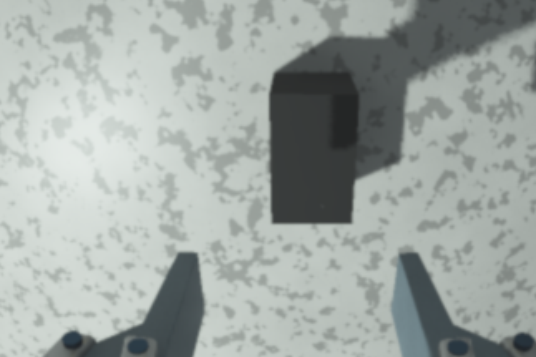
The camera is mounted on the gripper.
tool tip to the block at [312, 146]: 6.5 centimeters
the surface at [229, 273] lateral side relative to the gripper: left
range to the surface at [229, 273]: 24.8 centimeters
